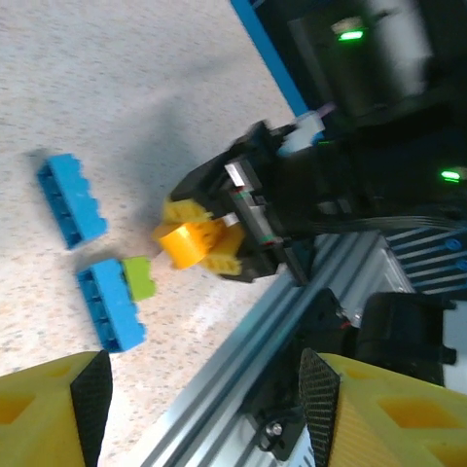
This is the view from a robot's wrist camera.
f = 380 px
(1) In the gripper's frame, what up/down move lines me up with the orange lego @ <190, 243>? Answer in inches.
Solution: Down: 2.5 in
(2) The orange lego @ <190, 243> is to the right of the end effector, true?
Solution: No
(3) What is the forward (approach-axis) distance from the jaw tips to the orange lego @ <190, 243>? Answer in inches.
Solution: 7.2 in
